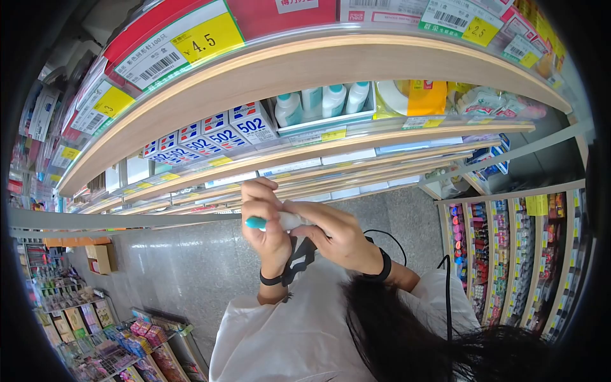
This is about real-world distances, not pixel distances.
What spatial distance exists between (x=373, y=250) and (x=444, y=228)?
138.2 centimetres

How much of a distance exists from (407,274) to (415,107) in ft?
0.938

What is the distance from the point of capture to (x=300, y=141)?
27.0cm

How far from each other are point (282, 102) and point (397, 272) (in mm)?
315

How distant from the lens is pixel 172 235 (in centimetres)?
146.1

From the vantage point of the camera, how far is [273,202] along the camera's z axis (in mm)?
211

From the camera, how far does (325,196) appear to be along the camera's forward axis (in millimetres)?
1215

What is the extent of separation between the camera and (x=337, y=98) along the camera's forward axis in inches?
8.72

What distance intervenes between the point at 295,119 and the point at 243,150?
87 millimetres

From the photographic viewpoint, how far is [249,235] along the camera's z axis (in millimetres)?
212

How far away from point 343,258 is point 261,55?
0.753 feet

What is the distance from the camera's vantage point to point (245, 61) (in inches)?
3.70

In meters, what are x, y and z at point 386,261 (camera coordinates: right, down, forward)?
(0.131, 0.114, 0.272)

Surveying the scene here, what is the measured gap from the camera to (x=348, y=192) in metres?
1.233

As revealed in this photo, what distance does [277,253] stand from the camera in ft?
0.749

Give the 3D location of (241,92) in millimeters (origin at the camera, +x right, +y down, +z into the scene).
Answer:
(-44, -68, 122)

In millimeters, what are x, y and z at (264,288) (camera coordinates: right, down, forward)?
(-68, 173, 303)
